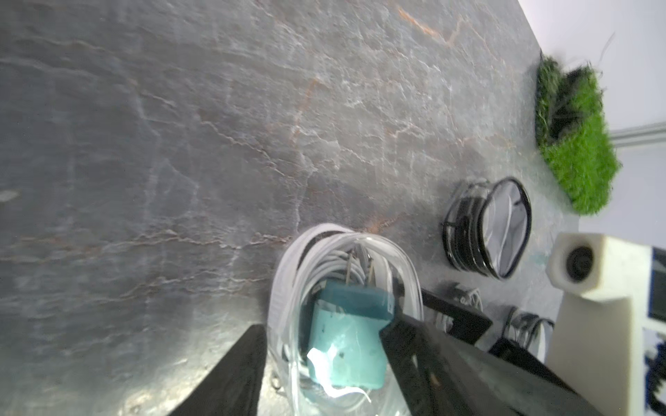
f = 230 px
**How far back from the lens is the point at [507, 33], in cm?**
From where the picture was taken, the point at [507, 33] is about 32.0 cm away.

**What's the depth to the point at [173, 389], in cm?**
In camera coordinates, the point at [173, 389] has a depth of 10.5 cm.

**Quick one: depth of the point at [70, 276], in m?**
Relative to the camera, the point at [70, 276] sits at a depth of 0.086 m.

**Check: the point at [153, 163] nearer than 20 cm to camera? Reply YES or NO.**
YES.

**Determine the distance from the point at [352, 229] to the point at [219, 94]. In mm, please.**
The straight-line distance between the point at [352, 229] and the point at [219, 94] is 108 mm.

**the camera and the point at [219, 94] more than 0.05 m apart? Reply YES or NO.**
YES.

